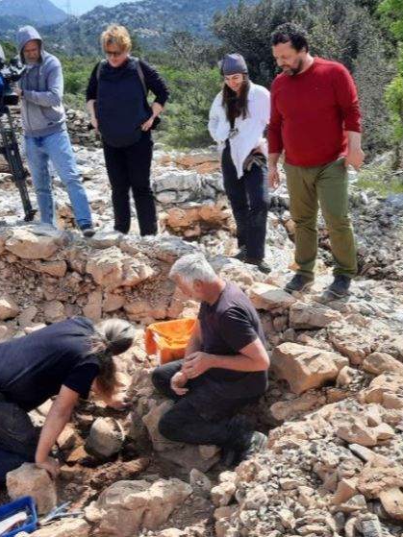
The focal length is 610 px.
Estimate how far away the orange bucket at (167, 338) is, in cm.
390.2
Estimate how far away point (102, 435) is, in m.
3.545
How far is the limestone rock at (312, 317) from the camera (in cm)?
372.1
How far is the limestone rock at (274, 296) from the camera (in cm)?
389.6
